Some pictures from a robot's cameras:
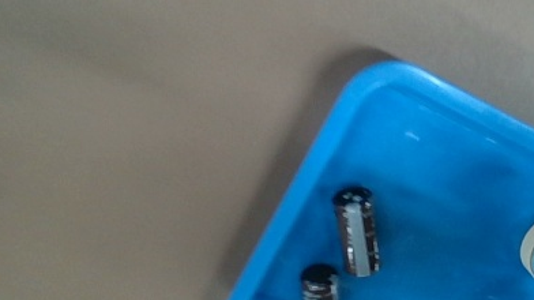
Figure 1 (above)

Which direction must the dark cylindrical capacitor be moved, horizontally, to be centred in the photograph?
Left.
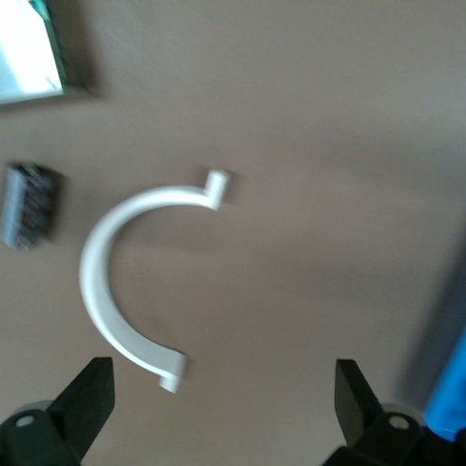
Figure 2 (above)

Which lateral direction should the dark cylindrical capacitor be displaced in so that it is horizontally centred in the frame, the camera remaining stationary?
Right.
